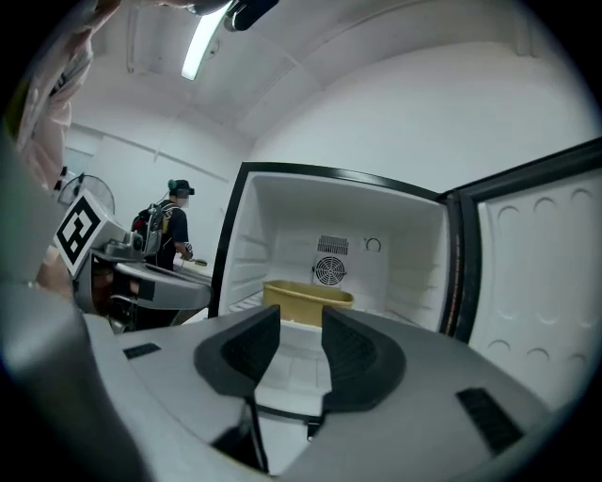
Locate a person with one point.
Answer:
[169,232]

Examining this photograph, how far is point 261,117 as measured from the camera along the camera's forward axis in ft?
6.046

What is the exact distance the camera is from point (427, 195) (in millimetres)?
205

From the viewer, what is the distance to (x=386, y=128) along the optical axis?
2.272 ft

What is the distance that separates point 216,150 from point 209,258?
6.089 feet

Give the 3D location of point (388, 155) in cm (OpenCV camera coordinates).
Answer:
(49.4, -47.4, 67.3)

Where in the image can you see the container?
(308, 294)

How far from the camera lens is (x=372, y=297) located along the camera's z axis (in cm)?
37.1

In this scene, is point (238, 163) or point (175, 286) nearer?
point (175, 286)

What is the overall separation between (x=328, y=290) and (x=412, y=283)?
193 mm

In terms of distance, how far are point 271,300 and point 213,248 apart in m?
2.274

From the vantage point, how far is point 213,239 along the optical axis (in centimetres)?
205.9

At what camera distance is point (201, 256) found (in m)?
1.940

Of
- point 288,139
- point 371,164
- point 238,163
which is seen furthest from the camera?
point 238,163

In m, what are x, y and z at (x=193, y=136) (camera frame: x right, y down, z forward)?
(-1.803, -1.703, 1.707)

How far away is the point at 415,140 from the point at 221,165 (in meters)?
2.635

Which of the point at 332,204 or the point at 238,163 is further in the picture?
the point at 238,163

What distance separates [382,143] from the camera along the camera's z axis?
70.3 centimetres

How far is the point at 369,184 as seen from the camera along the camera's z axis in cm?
21.4
